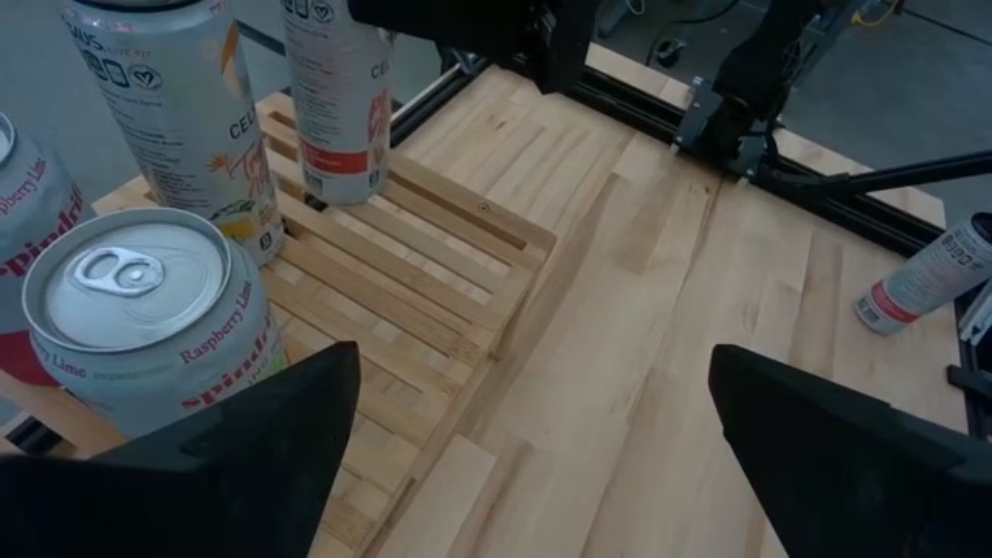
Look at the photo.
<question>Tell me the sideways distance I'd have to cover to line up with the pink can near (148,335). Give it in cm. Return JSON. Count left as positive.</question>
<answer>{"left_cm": 11.2}</answer>
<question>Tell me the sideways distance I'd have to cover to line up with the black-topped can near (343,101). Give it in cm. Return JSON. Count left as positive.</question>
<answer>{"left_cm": 9.6}</answer>
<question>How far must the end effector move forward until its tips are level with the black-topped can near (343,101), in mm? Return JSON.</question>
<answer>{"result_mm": 195}</answer>
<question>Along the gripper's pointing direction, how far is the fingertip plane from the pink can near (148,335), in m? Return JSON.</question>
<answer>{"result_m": 0.033}</answer>
